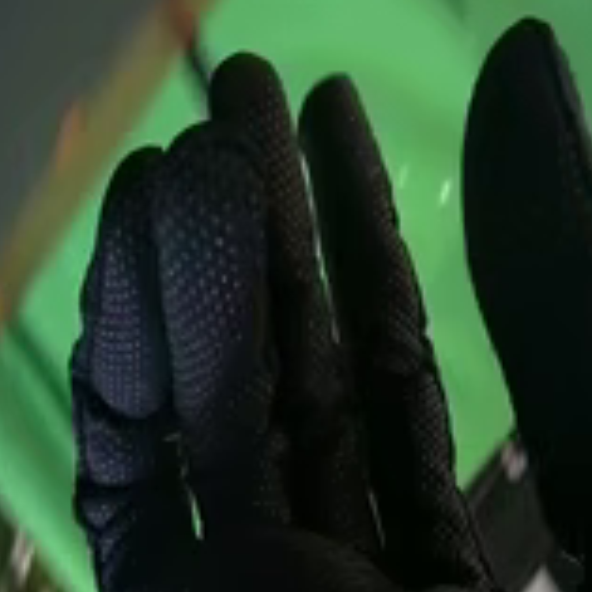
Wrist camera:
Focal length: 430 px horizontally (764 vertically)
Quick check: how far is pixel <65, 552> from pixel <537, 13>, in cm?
170.5
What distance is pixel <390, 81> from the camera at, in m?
1.213
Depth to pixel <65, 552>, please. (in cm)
136.8
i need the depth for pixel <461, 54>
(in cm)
121.1
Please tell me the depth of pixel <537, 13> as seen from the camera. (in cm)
120.1
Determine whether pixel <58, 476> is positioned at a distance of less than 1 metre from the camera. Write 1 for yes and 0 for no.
0
